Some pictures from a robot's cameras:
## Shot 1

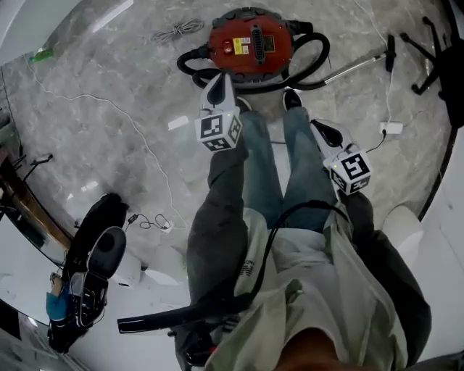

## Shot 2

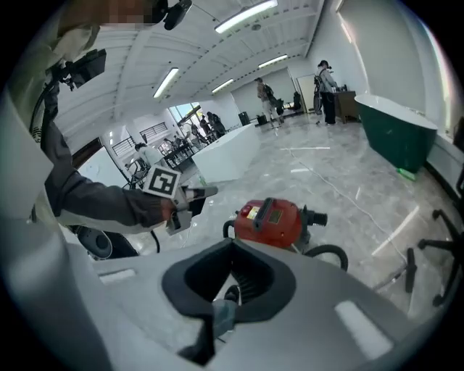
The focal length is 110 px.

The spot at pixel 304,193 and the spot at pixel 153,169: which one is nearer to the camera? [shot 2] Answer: The nearer one is the spot at pixel 153,169.
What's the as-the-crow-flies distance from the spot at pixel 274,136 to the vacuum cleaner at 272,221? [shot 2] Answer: I get 282.5 cm.
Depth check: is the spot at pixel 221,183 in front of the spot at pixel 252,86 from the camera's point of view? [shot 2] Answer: Yes.
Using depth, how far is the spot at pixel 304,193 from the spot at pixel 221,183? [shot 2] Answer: roughly 120.5 cm
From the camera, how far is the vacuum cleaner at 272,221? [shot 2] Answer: Estimated at 35.9 cm.
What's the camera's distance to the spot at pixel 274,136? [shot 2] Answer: Roughly 261.5 cm from the viewpoint.
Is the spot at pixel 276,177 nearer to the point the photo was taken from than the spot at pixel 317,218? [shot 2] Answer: No.
